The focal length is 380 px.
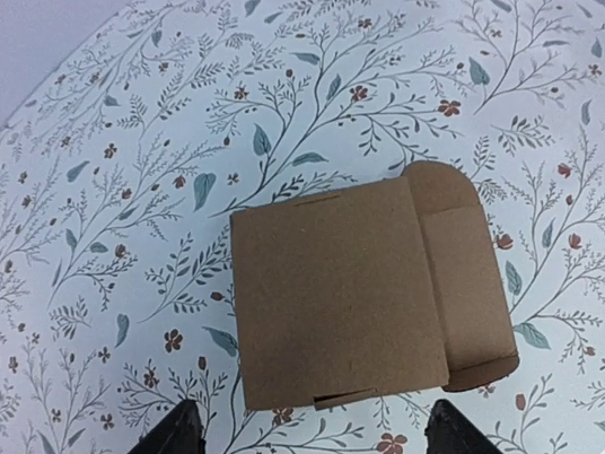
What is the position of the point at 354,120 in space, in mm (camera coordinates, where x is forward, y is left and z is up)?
(296, -41, 85)

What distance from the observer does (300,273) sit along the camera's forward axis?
195mm

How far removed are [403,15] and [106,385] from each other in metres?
0.424

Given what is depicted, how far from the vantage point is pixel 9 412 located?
274 mm

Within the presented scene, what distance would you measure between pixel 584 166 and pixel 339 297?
0.224 m

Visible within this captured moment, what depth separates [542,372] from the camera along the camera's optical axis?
0.671 feet

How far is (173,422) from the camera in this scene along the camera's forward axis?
0.079 meters

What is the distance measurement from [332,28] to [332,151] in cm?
14.2

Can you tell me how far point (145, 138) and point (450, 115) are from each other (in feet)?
0.896

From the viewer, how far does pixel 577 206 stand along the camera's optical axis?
0.769 ft

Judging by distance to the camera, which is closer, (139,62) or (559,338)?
(559,338)

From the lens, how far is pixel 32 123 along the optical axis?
1.320 ft

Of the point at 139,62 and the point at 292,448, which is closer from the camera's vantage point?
the point at 292,448

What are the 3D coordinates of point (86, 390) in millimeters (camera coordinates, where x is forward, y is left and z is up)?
(266, 179, -134)

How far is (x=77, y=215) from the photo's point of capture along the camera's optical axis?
32.8 cm

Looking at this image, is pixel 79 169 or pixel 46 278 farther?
pixel 79 169

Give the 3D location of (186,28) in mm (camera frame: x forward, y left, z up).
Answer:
(388, 133, 225)

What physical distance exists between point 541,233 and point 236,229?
20.5cm

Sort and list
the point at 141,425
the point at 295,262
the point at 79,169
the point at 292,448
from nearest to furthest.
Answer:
1. the point at 295,262
2. the point at 292,448
3. the point at 141,425
4. the point at 79,169

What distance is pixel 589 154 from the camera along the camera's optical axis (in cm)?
24.4

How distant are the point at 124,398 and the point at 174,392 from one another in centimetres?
4.7

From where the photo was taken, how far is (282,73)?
0.329 meters

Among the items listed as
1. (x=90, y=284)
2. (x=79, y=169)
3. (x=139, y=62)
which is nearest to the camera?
(x=90, y=284)
